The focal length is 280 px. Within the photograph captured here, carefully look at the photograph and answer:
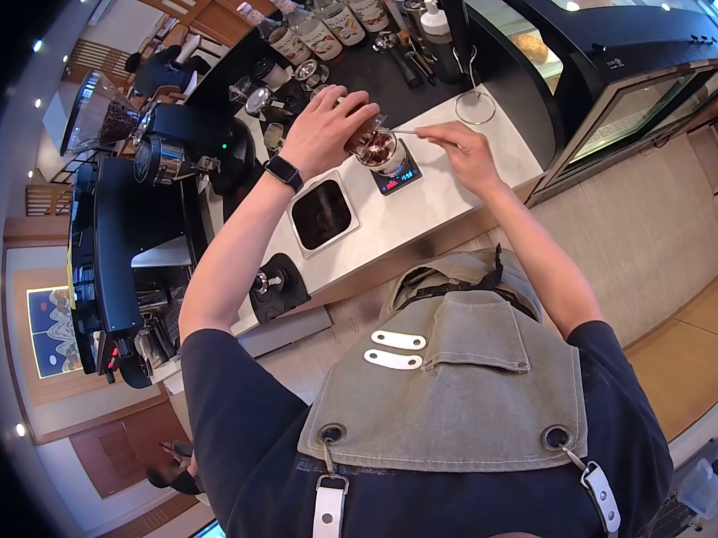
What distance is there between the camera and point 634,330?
36.38 inches

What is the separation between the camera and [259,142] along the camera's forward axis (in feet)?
2.462

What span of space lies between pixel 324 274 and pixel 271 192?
33.8 cm

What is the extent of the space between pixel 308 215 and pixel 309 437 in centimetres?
67.3

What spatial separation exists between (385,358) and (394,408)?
0.242 ft

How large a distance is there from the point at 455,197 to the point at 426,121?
0.629ft

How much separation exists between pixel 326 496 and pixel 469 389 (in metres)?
0.153

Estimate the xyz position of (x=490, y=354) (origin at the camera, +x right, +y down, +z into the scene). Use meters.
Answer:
(0.131, 0.087, 0.246)

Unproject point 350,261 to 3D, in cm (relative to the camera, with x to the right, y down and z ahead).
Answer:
(-2.0, -1.8, 62.7)

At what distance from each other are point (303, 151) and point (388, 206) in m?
0.282

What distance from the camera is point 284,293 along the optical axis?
0.704 meters

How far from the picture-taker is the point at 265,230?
0.346 m

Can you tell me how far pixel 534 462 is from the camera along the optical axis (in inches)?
5.28

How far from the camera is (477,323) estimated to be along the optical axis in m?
0.306

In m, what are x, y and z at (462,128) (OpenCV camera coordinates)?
(0.144, -0.208, 0.344)

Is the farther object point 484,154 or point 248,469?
point 484,154

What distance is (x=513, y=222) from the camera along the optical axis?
13.84 inches

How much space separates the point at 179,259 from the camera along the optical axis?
652 mm

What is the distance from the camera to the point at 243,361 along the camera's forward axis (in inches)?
11.22
